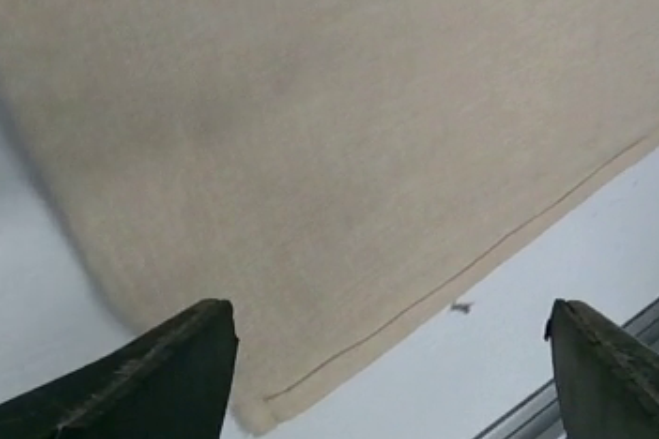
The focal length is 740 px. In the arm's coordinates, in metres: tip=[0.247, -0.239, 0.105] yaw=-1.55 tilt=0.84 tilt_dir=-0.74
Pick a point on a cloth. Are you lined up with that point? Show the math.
Cloth: pixel (325, 32)
Spot straight below the gripper: (206, 207)
Offset right in the image ≈ 0.042 m
Offset up in the image ≈ 0.050 m
Image right, in the arm's axes = (cos(yaw), sin(yaw)) = (cos(-1.55), sin(-1.55)) = (0.021, -1.000)
Image up, in the arm's axes = (-sin(yaw), cos(yaw)) = (1.000, 0.021)
Move = offset right × image right + offset up × image up = 0.042 × (0.021, -1.000) + 0.050 × (1.000, 0.021) = (0.051, -0.041) m
New position = tip + move = (0.247, -0.239) + (0.051, -0.041) = (0.298, -0.280) m
Length of the move = √(0.051² + (-0.041)²) = 0.065 m
Lined up (within 0.02 m)? 0.065 ≥ 0.02, so no
